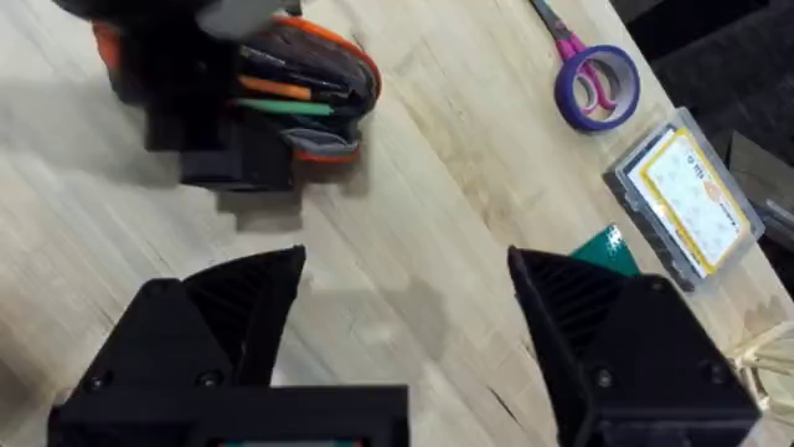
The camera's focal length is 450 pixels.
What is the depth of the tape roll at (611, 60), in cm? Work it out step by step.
Real span ≈ 10.4 cm
Edge pixels: (554, 93), (639, 83)
Span in the image = √((639 − 554)² + (93 − 83)²) = 86 px
Distance from the camera = focal length × real span ÷ span in the image = 450 × 10.4 ÷ 86 = 54.4 cm
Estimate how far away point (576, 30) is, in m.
0.557
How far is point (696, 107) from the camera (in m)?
1.813
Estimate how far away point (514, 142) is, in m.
0.520
